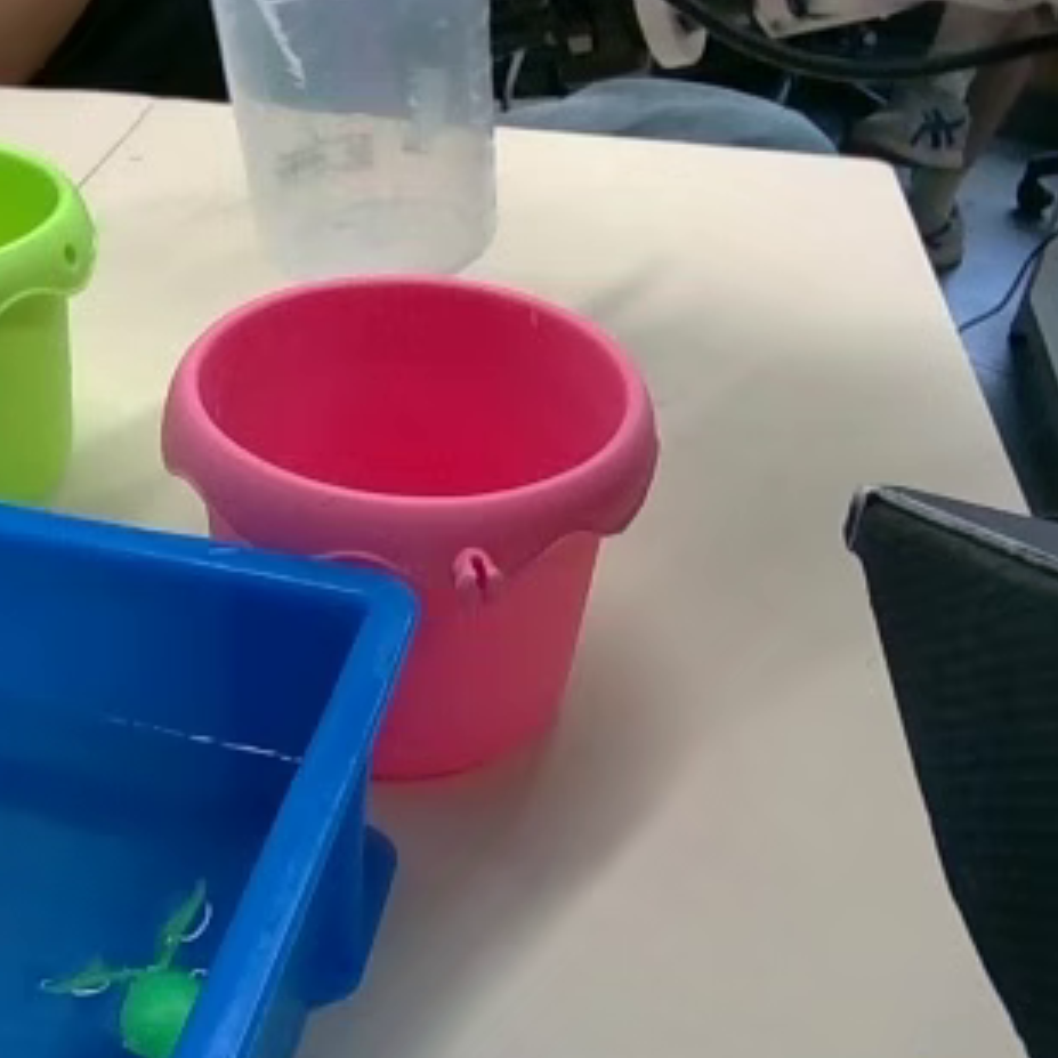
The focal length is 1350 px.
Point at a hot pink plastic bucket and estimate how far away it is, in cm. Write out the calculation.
Position in the image: (354, 453)
Edge pixels: (310, 284), (571, 666)
Size in the image = √((571 − 310)² + (666 − 284)²) = 463 px
Physical size ≈ 12.4 cm
Distance from the camera = focal length × physical size / size in the image = 1350 × 12.4 / 463 = 36.2 cm
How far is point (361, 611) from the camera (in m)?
0.275
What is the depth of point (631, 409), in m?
0.309
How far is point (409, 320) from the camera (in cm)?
37.4
